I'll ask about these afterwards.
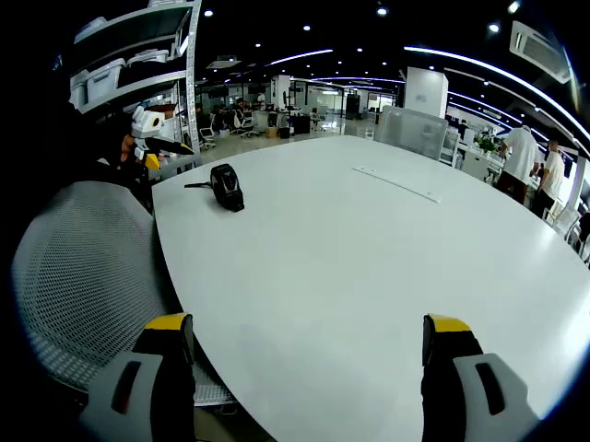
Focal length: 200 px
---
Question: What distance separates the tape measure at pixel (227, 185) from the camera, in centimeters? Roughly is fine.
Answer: Maybe 37 cm.

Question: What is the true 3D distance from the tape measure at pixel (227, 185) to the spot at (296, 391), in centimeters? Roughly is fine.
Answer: Best guess: 37 cm.

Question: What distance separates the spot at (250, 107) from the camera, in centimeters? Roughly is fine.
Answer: Its depth is about 502 cm.

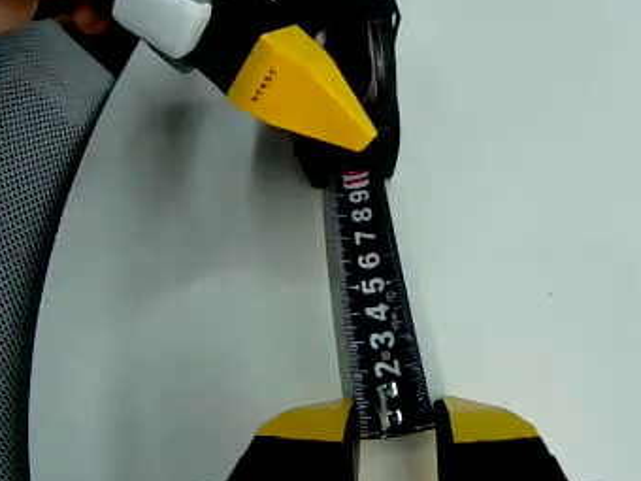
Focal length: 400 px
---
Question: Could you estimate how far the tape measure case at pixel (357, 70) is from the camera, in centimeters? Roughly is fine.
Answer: Roughly 14 cm.

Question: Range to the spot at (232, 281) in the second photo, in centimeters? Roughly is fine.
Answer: It's 16 cm away.

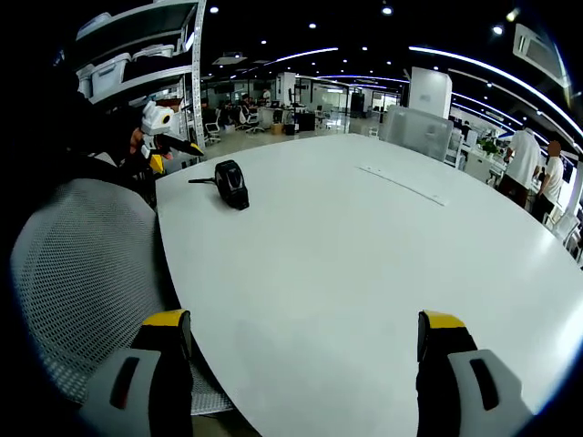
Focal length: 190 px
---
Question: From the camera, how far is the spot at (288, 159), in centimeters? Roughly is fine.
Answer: Depth: 65 cm.

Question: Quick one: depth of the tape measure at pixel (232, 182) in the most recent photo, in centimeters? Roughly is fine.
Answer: Depth: 36 cm.

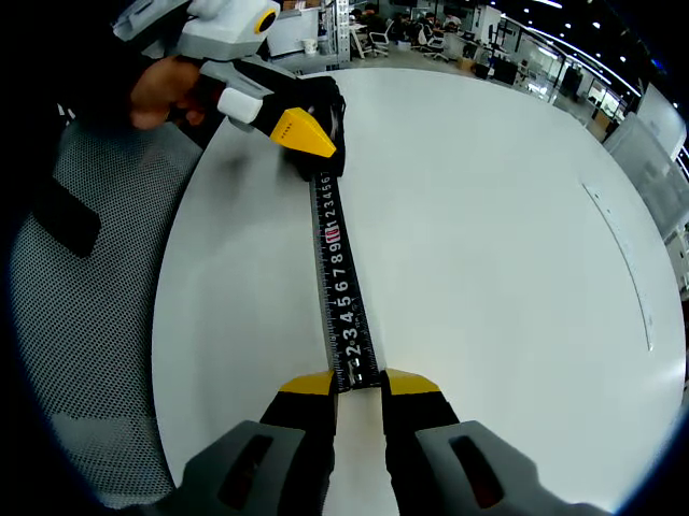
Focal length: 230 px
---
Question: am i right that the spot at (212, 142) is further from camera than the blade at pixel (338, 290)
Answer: Yes

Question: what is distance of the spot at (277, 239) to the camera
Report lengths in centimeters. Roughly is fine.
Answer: About 17 cm.

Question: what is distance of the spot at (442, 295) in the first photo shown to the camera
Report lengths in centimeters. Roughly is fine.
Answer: The depth is 22 cm.

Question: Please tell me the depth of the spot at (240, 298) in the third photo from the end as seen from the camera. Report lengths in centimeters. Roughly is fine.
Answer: 16 cm, roughly.

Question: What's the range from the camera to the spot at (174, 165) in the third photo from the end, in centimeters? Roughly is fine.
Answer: About 20 cm.

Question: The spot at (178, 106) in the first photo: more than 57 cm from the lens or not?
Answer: Yes

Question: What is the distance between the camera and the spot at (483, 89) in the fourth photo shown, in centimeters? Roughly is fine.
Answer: Roughly 37 cm.

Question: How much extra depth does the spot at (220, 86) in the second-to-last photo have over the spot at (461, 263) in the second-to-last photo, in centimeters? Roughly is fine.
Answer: About 451 cm further away.

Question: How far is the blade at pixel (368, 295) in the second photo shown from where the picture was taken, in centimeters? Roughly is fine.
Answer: Maybe 13 cm.

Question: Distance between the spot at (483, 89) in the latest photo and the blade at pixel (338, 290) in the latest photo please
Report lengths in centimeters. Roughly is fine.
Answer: Around 61 cm.

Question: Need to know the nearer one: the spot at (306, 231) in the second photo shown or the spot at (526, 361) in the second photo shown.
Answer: The spot at (526, 361) in the second photo shown is nearer.

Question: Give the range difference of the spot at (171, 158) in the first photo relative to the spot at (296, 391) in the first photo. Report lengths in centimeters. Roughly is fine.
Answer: Close to 87 cm.

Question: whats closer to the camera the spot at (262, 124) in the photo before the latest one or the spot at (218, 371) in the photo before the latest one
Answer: The spot at (218, 371) in the photo before the latest one is the nearer one.

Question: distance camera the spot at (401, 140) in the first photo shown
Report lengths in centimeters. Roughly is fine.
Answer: It's about 101 cm away.

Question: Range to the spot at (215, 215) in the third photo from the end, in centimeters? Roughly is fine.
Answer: It's roughly 18 cm from the lens.

